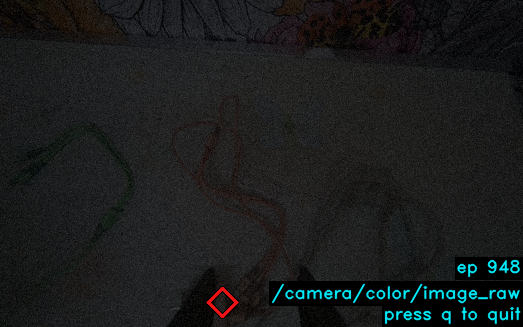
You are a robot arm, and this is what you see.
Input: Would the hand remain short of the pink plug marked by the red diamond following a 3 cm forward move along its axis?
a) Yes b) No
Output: a
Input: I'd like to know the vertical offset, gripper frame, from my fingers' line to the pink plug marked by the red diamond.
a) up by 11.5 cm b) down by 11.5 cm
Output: b
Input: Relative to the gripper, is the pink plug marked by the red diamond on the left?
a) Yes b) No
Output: a
